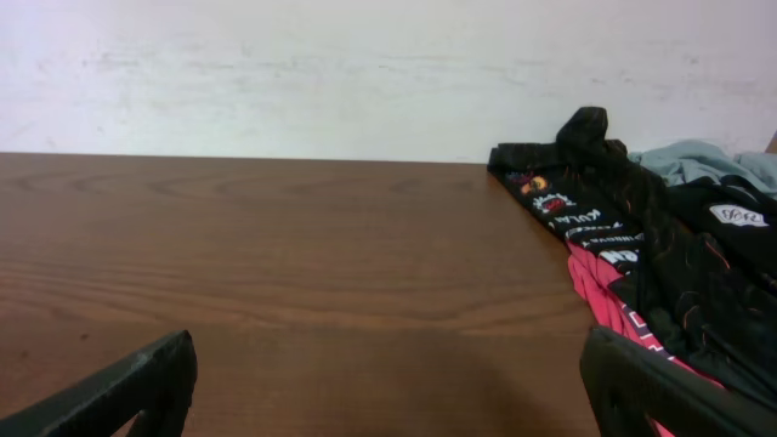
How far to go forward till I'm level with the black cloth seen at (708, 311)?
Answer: 6.2 inches.
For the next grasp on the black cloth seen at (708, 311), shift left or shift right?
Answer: Right.
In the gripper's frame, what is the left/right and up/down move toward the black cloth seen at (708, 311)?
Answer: Right: 9.1 inches, down: 4.2 inches.
